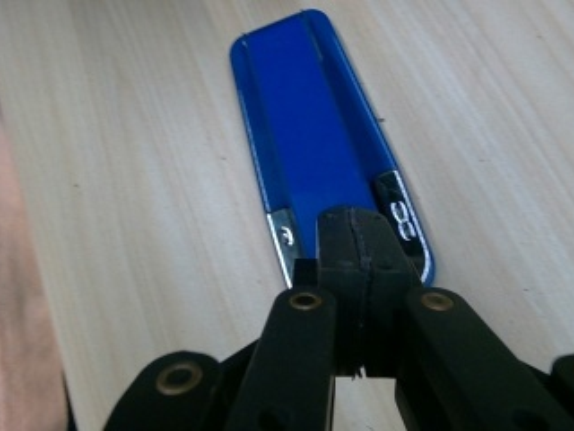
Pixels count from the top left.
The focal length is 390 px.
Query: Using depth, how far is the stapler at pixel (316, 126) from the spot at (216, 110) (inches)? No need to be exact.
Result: around 2 inches
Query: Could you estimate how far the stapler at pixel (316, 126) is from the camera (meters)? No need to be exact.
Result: around 0.16 meters
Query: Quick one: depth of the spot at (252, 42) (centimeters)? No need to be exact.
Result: around 17 centimeters
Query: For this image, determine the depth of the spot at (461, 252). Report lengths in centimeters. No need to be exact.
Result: around 15 centimeters
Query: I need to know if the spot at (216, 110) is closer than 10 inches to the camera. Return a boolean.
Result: true
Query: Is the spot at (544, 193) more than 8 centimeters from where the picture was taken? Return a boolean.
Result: true
